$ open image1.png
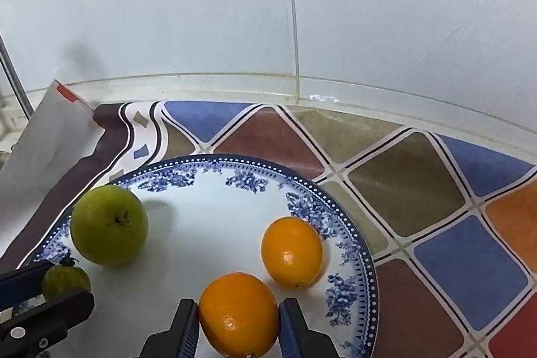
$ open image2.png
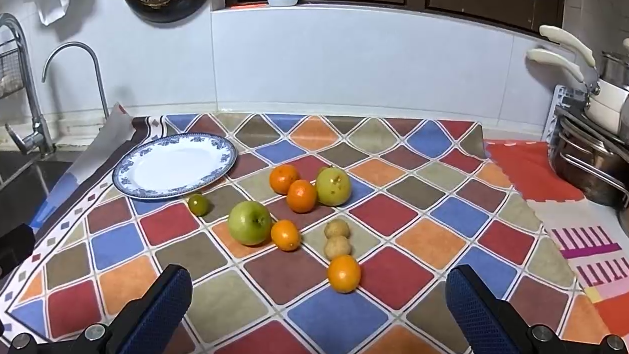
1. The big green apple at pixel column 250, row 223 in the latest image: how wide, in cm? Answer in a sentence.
It measures about 4.9 cm.
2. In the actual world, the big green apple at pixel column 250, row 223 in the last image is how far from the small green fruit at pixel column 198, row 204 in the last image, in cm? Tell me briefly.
Roughly 9.6 cm.
